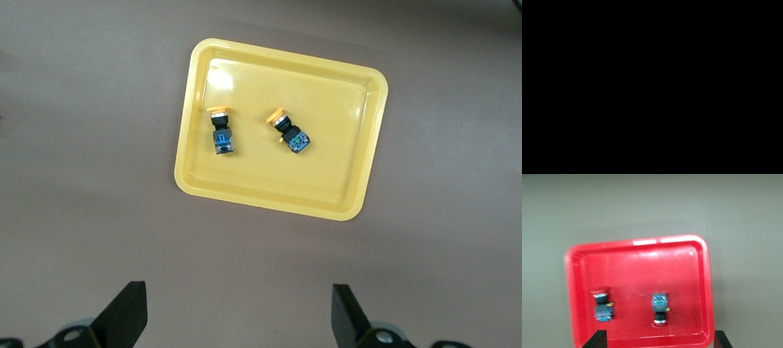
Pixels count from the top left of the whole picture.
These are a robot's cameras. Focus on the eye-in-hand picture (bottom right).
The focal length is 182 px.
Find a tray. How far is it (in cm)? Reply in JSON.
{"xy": [638, 273], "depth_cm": 44.8}
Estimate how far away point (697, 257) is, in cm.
44.1
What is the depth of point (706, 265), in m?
0.415
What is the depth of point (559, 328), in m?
0.458
